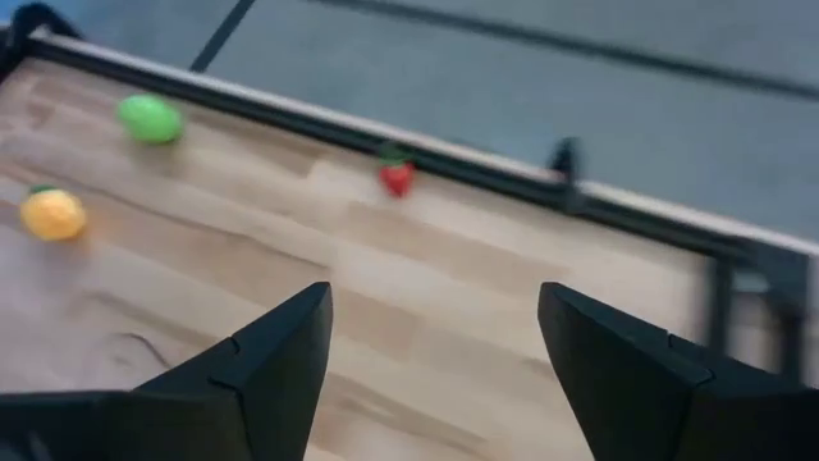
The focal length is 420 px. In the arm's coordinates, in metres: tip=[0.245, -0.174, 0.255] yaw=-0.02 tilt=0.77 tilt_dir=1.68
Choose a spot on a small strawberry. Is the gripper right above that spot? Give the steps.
Small strawberry: pixel (397, 177)
Where the gripper would land: (459, 375)
Gap right in the picture ≈ -0.053 m
Gap up in the picture ≈ 0.180 m
Picture right, in the arm's axes = (cos(yaw), sin(yaw)) = (cos(-0.02), sin(-0.02)) = (1.000, -0.020)
Picture up, in the arm's axes = (-sin(yaw), cos(yaw)) = (0.020, 1.000)
Move = gap right × picture right + gap up × picture up = -0.053 × (1.000, -0.020) + 0.180 × (0.020, 1.000) = (-0.049, 0.181) m
Target = tip + move = (0.245, -0.174) + (-0.049, 0.181) = (0.196, 0.007) m
Distance to move = √((-0.049)² + 0.181²) = 0.188 m
Lined up (within 0.02 m)? 0.188 ≥ 0.02, so no
